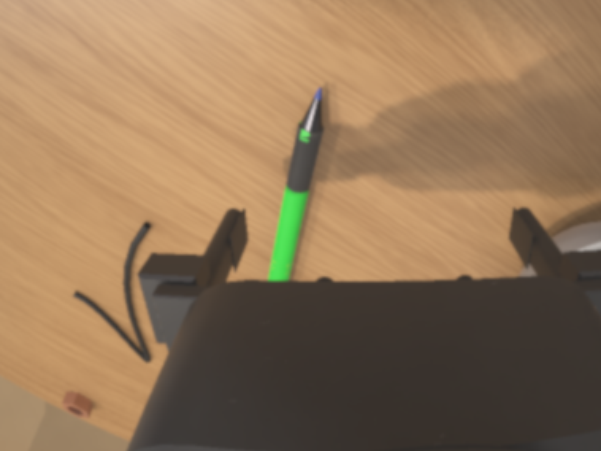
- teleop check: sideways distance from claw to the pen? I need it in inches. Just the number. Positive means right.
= -1.3
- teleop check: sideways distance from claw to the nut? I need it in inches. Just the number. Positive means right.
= -10.3
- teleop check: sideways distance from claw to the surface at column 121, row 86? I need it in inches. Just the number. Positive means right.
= -4.3
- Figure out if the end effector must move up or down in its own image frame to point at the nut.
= down
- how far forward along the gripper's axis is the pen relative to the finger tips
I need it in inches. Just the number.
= 1.2
